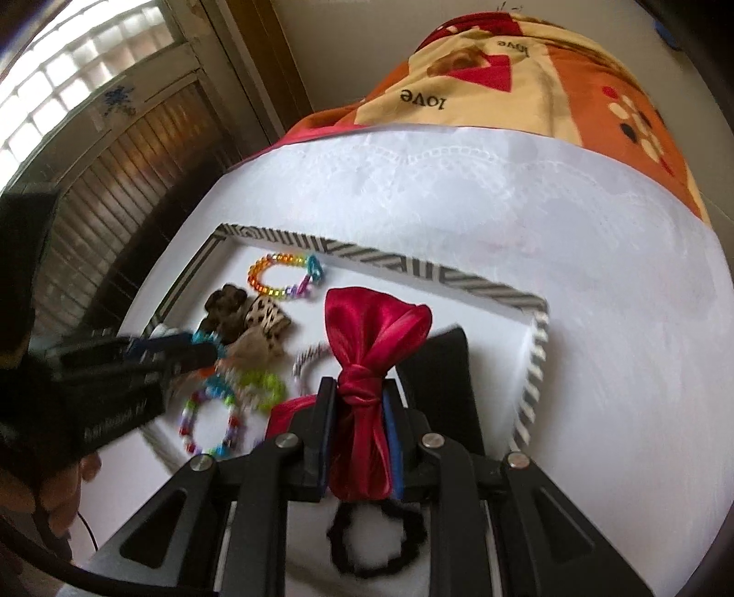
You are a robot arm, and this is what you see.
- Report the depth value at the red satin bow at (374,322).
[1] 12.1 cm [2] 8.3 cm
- 1
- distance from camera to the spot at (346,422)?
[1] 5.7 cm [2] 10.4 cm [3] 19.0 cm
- 2
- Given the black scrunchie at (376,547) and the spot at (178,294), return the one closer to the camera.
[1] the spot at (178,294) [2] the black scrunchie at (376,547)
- 2
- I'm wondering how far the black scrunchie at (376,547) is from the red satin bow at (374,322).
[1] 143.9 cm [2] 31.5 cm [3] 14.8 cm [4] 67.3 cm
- 3
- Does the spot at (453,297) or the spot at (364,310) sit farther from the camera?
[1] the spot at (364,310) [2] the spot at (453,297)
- 2
